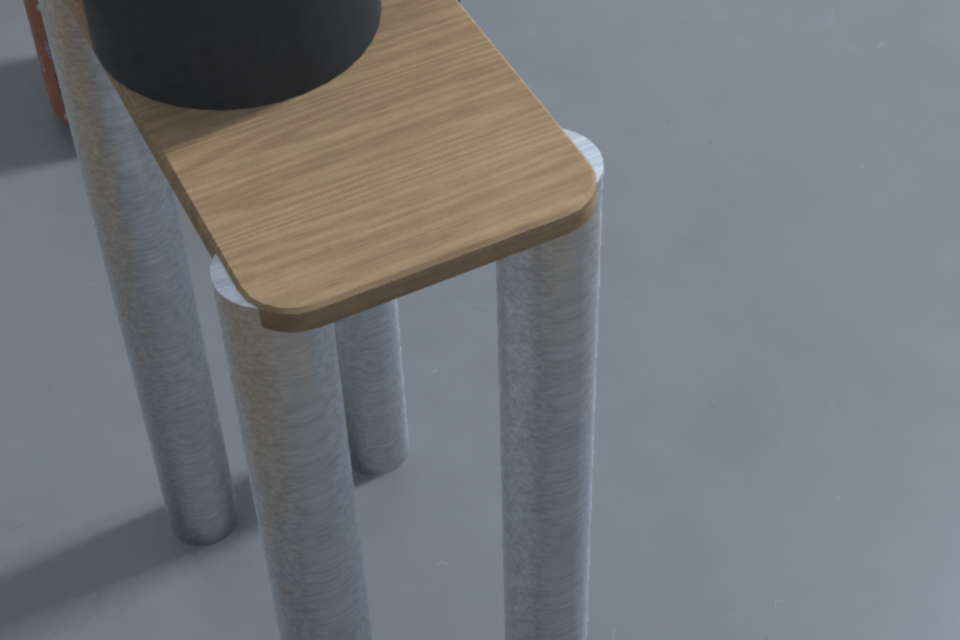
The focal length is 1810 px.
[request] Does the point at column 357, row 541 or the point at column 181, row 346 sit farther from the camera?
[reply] the point at column 181, row 346
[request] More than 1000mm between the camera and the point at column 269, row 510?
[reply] no
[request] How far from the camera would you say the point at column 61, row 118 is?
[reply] about 844mm
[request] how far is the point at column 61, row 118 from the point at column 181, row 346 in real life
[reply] about 275mm
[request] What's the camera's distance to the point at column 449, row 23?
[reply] about 469mm
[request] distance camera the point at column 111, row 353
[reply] about 753mm
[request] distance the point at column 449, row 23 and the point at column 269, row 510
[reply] about 133mm
